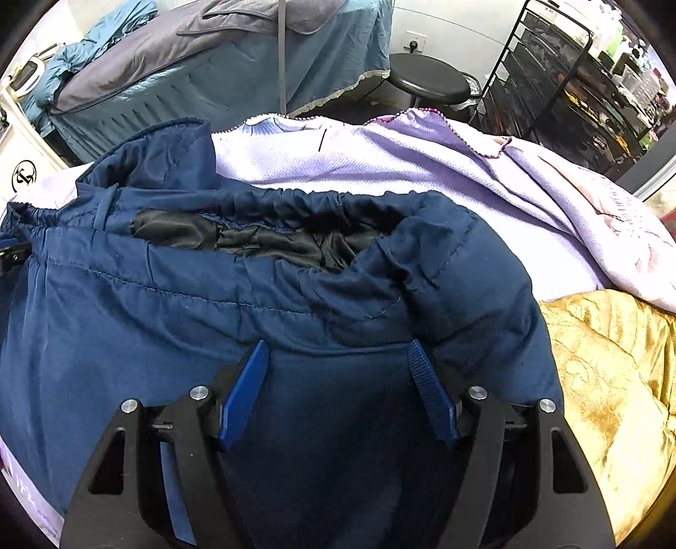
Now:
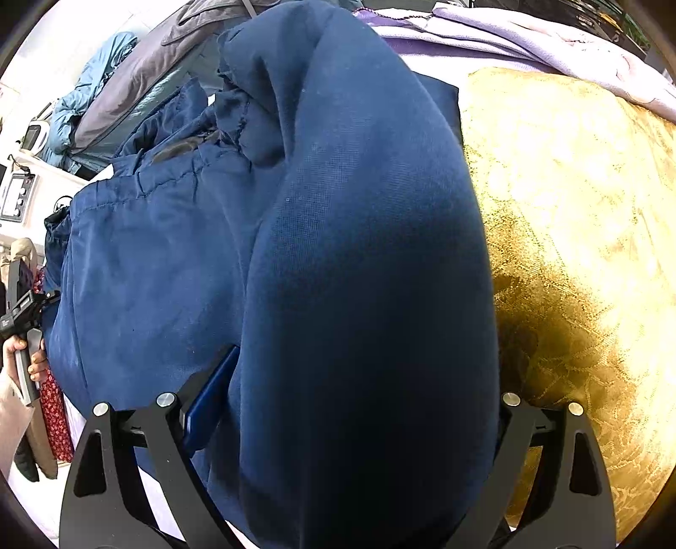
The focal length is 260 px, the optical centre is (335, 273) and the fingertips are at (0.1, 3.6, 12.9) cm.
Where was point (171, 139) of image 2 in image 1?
[164, 200]
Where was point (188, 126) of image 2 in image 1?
[194, 197]
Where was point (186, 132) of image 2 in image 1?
[190, 204]
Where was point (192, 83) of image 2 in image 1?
[203, 131]
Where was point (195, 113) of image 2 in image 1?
[202, 180]
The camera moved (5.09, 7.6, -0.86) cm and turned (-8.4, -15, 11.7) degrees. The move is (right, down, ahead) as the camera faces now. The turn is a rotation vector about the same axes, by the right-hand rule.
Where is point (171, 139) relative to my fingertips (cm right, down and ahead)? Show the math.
Same point in image 1: (164, 200)
Lens distortion: too large to triangulate
Estimated depth ≈ 18.3 cm
Right of the camera ≈ -15.4 cm
Down from the camera ≈ -12.5 cm
From the fingertips = (right, down, depth) - fingertips = (-15.4, -12.5, 18.3) - (0.1, 3.6, 12.9) = (-15.5, -16.1, 5.4) cm
Between the fingers? no
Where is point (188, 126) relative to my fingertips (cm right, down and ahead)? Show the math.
Same point in image 1: (194, 197)
Lens distortion: too large to triangulate
Estimated depth ≈ 17.6 cm
Right of the camera ≈ -13.1 cm
Down from the camera ≈ -13.1 cm
From the fingertips = (right, down, depth) - fingertips = (-13.1, -13.1, 17.6) - (0.1, 3.6, 12.9) = (-13.2, -16.7, 4.7) cm
Between the fingers? no
